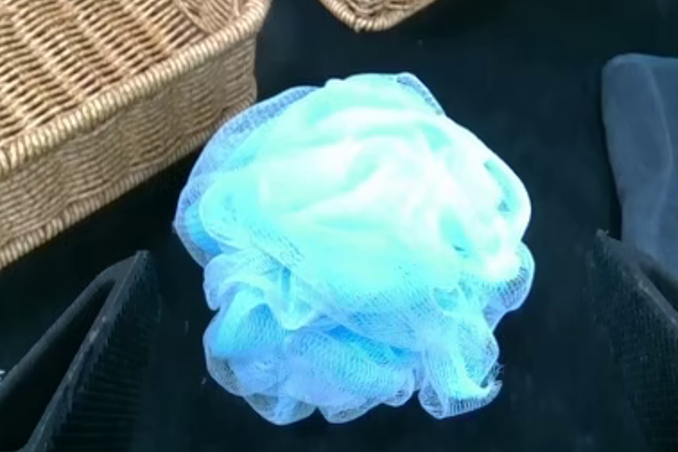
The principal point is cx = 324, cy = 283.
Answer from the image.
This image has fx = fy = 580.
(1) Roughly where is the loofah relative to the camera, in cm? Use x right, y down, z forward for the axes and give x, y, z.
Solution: (1.3, -1.1, 19.1)
